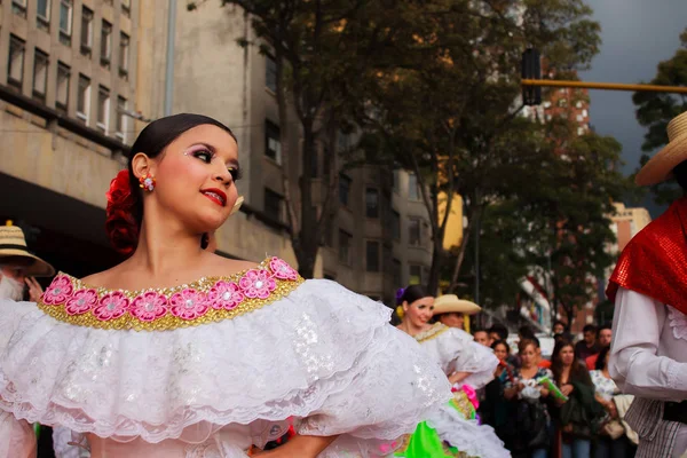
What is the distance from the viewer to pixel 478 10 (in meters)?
25.8

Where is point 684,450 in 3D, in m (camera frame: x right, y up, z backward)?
(1.30, -0.84, -3.96)

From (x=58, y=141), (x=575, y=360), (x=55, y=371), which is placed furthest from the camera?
(x=58, y=141)

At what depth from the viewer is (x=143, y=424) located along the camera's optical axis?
2.88 meters

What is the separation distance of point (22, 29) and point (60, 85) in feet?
8.00

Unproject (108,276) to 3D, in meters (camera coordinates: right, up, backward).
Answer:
(-0.75, -0.15, -3.31)

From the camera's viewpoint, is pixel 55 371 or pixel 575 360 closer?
pixel 55 371

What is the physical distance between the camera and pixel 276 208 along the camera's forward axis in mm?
36750

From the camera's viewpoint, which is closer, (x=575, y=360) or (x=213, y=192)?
(x=213, y=192)

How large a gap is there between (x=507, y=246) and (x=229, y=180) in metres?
46.8

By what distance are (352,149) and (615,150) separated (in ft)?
37.3

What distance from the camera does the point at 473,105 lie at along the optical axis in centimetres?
2984

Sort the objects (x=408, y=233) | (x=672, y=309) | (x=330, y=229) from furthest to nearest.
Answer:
(x=408, y=233)
(x=330, y=229)
(x=672, y=309)

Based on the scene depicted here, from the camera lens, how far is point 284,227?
3453cm

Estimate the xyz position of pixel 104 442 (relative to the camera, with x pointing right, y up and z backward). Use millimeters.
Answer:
(-685, -613, -2984)

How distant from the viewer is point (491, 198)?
3569 cm

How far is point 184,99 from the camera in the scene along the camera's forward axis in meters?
35.1

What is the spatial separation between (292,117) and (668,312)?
1367 inches

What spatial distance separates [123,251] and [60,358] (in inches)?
24.9

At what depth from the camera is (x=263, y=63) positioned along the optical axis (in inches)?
1428

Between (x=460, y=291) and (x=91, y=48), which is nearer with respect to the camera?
(x=91, y=48)

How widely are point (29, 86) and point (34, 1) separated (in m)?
2.17

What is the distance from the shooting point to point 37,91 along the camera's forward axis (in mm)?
26250
